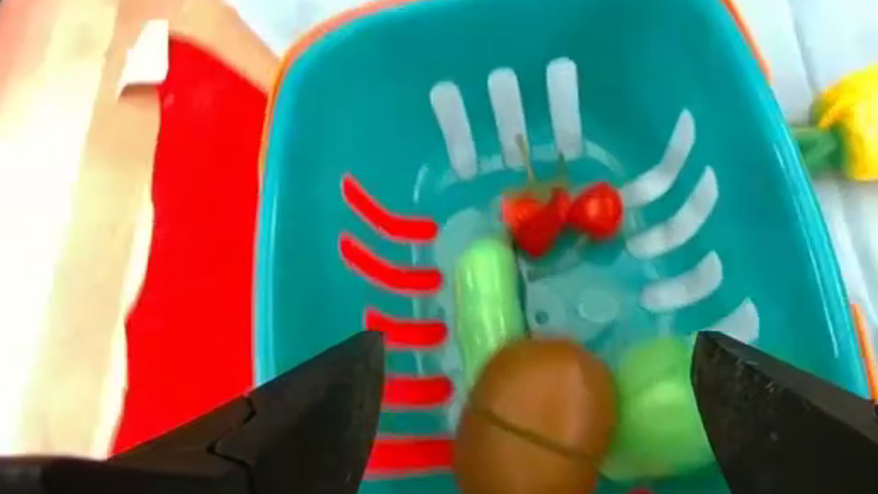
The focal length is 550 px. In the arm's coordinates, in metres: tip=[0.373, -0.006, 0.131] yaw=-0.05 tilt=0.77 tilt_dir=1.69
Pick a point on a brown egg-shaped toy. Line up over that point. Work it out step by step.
Brown egg-shaped toy: pixel (539, 418)
Going straight down, the gripper lands at: (560, 408)
Offset right in the picture ≈ -0.007 m
Offset up in the picture ≈ -0.002 m
Picture right, in the arm's axes = (cos(yaw), sin(yaw)) = (cos(-0.05), sin(-0.05)) = (0.999, -0.050)
Picture up, in the arm's axes = (-sin(yaw), cos(yaw)) = (0.050, 0.999)
Move = offset right * picture right + offset up * picture up = -0.007 * (0.999, -0.050) + (-0.002) * (0.050, 0.999) = (-0.007, -0.002) m
New position = tip + move = (0.373, -0.006) + (-0.007, -0.002) = (0.366, -0.008) m
Length of the move = sqrt((-0.007)^2 + (-0.002)^2) = 0.007 m
Lined up to begin with (within 0.02 m)? 0.007 < 0.02, so yes
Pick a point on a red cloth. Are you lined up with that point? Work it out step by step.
Red cloth: pixel (187, 325)
Going straight down, the gripper lands at: (560, 408)
Offset right in the picture ≈ -0.182 m
Offset up in the picture ≈ 0.053 m
Picture right, in the arm's axes = (cos(yaw), sin(yaw)) = (cos(-0.05), sin(-0.05)) = (0.999, -0.050)
Picture up, in the arm's axes = (-sin(yaw), cos(yaw)) = (0.050, 0.999)
Move = offset right * picture right + offset up * picture up = -0.182 * (0.999, -0.050) + 0.053 * (0.050, 0.999) = (-0.179, 0.062) m
New position = tip + move = (0.373, -0.006) + (-0.179, 0.062) = (0.194, 0.056) m
Length of the move = sqrt((-0.179)^2 + 0.062^2) = 0.189 m
Lined up (within 0.02 m)? 0.189 >= 0.02, so no
